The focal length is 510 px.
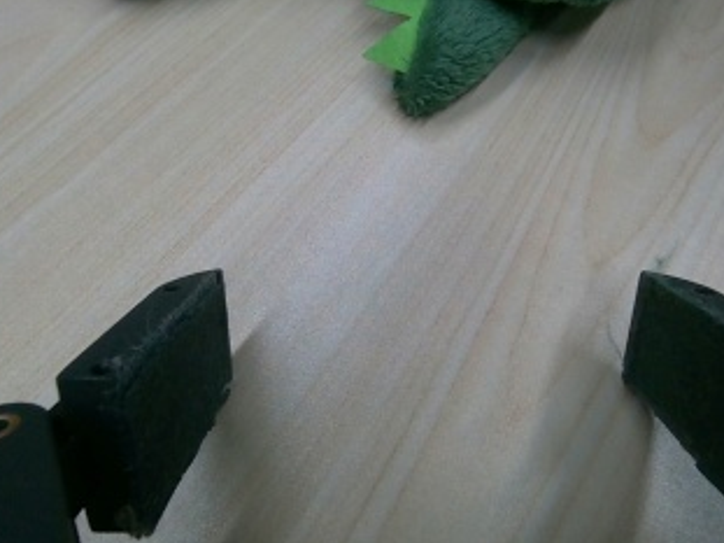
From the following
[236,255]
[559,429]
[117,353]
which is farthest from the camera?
[236,255]

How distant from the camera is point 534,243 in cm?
11.6

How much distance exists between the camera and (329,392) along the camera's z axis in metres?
0.102

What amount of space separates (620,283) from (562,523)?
0.053 metres

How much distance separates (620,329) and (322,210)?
0.072 meters

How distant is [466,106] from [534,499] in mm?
98

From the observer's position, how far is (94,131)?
137 mm

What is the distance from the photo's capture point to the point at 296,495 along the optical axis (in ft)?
0.308

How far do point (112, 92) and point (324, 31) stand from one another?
0.208 ft

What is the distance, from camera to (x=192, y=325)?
0.253ft

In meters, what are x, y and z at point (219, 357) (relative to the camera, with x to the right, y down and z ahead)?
(-0.024, 0.015, 0.088)

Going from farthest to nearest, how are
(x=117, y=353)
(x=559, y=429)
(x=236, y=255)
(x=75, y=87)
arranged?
(x=75, y=87) > (x=236, y=255) > (x=559, y=429) > (x=117, y=353)

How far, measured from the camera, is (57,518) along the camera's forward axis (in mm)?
43

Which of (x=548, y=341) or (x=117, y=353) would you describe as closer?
(x=117, y=353)

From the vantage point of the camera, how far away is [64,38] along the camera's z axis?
15.5 cm

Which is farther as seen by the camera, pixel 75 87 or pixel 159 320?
pixel 75 87

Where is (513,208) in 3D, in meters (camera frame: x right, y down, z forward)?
(0.037, -0.015, 0.121)

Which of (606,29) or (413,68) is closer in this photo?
(413,68)

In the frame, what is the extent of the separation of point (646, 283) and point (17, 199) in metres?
0.142

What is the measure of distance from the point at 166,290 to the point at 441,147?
0.079 meters

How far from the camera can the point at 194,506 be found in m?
0.094

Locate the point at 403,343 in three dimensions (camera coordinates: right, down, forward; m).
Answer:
(0.009, 0.015, 0.106)

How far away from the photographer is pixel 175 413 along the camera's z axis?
0.071 m
